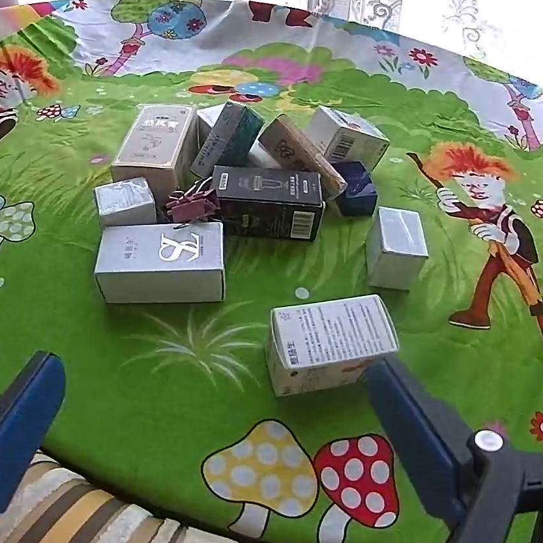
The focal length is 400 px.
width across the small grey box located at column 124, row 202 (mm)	41
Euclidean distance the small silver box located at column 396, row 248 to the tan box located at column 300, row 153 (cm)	11.0
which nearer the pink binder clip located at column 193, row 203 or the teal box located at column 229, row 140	pink binder clip
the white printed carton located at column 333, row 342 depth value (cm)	20.6
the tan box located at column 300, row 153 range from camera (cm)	31.1
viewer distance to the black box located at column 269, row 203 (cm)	28.5
